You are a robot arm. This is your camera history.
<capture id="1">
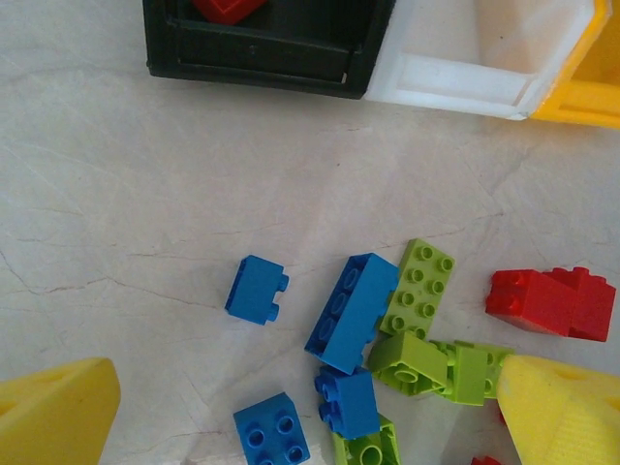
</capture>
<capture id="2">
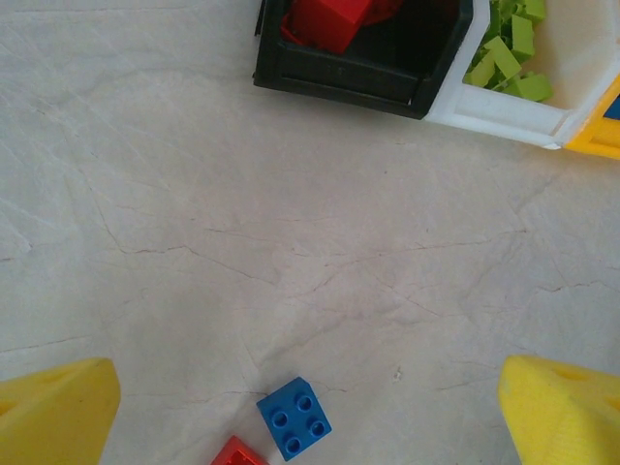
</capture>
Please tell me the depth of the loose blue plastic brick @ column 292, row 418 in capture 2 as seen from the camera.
Somewhere near 21.3 centimeters.
